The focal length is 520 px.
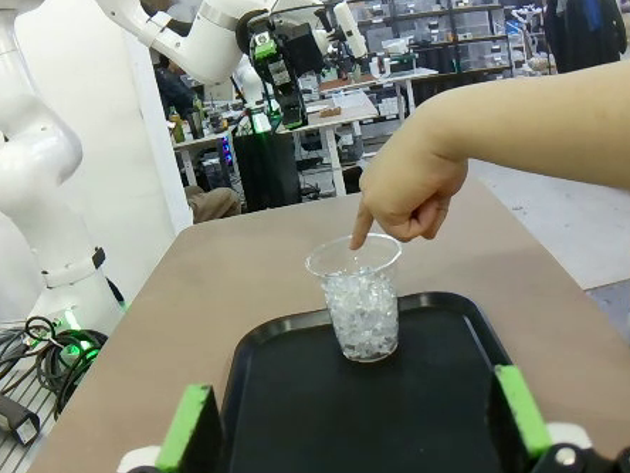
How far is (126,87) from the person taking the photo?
1828 mm

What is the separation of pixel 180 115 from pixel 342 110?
119.1 cm

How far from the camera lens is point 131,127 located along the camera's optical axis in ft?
6.184

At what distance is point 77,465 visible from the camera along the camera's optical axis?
1.391 ft

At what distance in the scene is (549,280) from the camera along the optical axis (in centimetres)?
53.4

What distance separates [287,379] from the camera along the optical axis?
0.491 meters

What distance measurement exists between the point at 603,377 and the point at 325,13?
1.834 feet

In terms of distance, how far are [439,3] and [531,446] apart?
6.014 m

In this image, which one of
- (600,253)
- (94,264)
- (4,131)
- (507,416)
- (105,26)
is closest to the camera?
(507,416)

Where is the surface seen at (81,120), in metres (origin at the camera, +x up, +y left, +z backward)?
(0.459, 0.923, -1.874)

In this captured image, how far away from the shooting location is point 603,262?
7.371 feet

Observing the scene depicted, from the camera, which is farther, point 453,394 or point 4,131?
point 4,131

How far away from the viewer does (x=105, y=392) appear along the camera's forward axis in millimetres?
534

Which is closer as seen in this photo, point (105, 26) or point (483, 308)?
point (483, 308)

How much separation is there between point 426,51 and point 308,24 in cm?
536.6

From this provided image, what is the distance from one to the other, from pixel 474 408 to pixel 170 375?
0.325 metres

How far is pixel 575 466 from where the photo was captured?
0.325ft

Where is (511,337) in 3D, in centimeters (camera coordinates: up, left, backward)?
(-9.6, -18.7, -46.4)

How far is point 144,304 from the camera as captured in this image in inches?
29.11

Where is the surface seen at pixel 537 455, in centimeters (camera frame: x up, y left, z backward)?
(-5.3, -5.4, -11.1)

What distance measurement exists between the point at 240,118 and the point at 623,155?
3.123 meters

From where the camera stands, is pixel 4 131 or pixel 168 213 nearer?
pixel 4 131

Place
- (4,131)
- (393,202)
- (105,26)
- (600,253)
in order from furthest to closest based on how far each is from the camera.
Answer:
(600,253)
(105,26)
(4,131)
(393,202)
